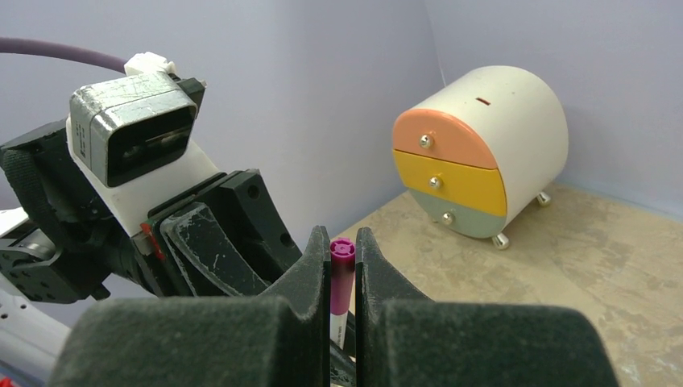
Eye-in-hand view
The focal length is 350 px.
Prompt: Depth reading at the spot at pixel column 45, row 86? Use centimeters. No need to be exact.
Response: It's about 54 cm away.

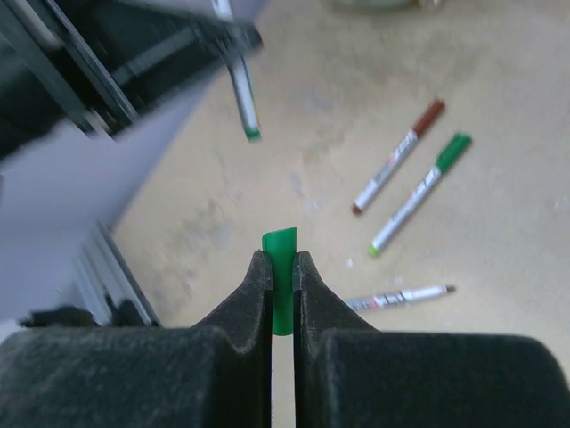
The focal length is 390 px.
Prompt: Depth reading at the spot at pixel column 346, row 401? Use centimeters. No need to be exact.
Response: It's about 3 cm away.

